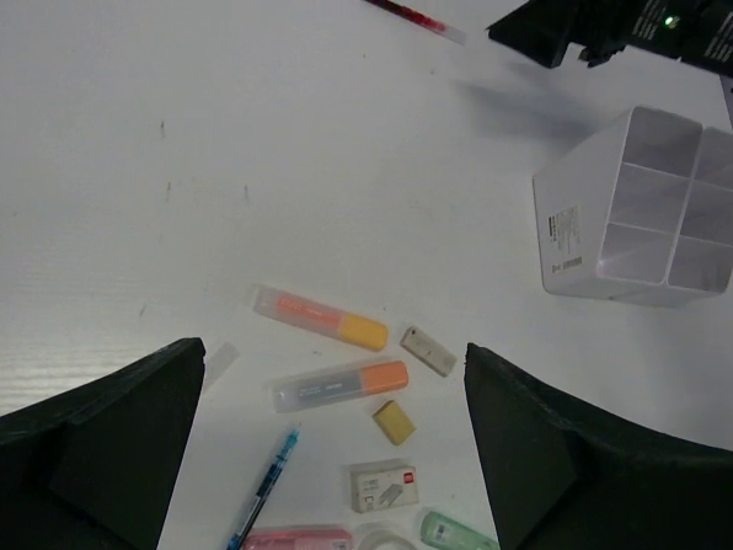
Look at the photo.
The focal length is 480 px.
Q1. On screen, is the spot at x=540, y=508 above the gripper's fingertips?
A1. no

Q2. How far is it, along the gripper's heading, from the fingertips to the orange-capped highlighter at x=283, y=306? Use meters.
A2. about 0.166 meters

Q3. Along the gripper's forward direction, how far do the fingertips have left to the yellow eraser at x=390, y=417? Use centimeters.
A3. about 10.3 centimeters

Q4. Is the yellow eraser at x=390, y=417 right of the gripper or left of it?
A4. right

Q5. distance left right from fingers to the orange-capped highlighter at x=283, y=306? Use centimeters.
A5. left 5.0 centimeters

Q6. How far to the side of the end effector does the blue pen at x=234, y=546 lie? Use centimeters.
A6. left 7.9 centimeters

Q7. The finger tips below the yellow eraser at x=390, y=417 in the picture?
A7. no

